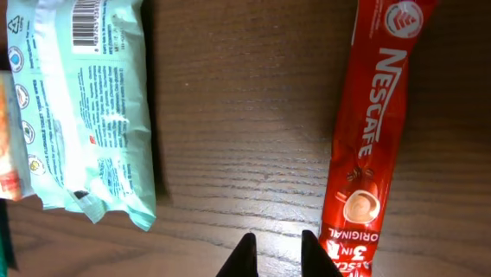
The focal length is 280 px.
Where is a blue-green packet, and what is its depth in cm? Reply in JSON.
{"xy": [75, 38], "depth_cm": 13.5}
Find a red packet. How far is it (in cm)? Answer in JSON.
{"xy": [392, 20], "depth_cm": 10.6}
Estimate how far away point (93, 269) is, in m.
0.195
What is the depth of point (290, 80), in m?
0.138
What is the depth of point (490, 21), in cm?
11.4
